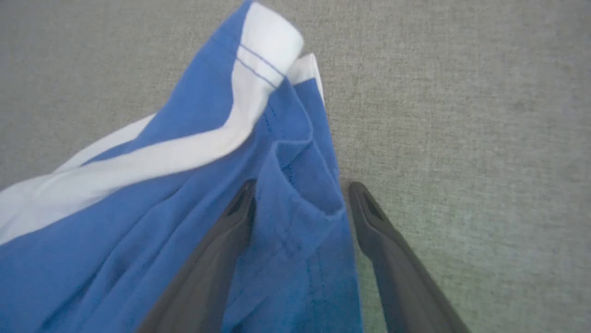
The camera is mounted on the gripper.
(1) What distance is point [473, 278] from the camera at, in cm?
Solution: 9.7 centimetres.
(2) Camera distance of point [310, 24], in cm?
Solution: 13.2 centimetres.
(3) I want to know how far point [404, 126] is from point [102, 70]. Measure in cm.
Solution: 20.2 centimetres.
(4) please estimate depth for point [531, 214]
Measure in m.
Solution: 0.095 metres.
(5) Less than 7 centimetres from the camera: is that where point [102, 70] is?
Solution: No.
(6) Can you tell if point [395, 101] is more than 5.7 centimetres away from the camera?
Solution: Yes.
